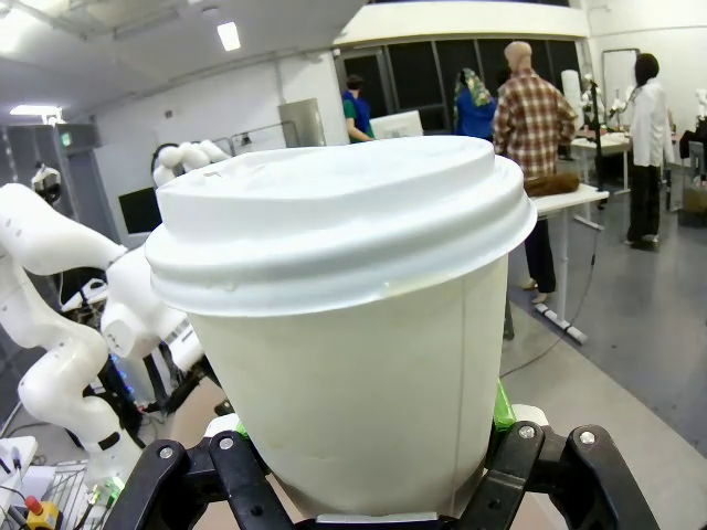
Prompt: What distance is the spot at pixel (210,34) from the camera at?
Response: Roughly 355.9 centimetres.

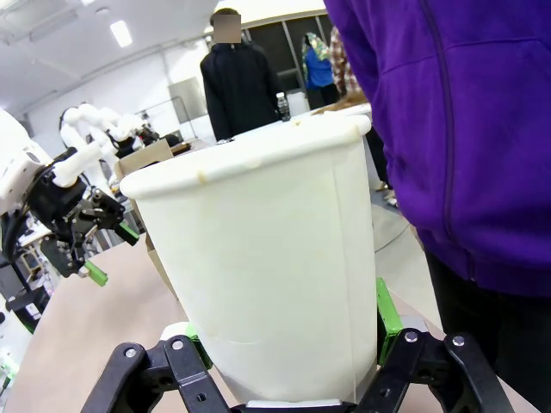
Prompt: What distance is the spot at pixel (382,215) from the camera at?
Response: Roughly 231.1 centimetres.

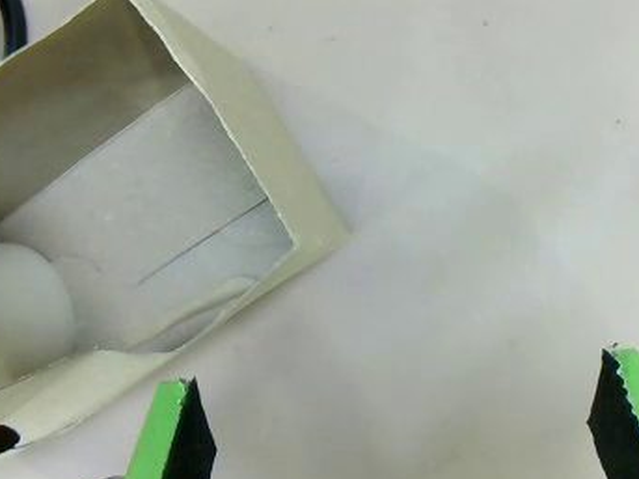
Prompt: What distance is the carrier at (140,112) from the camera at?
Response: Roughly 25.0 centimetres.

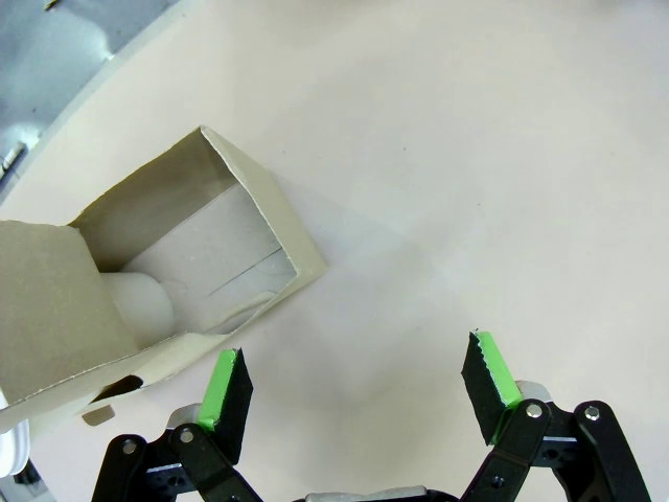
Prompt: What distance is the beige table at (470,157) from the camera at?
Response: Roughly 23.0 centimetres.

